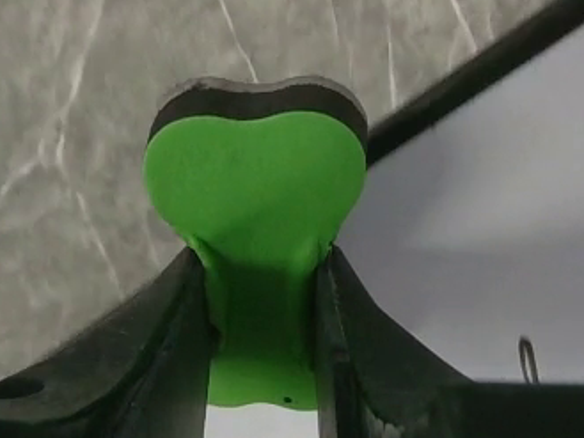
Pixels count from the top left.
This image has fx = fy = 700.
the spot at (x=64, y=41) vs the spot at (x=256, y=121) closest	The spot at (x=256, y=121).
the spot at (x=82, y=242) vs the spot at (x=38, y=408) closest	The spot at (x=38, y=408).
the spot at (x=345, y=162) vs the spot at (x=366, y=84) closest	The spot at (x=345, y=162).
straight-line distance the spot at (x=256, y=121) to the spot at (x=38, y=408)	6 centimeters.
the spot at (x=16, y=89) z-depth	40 centimeters.
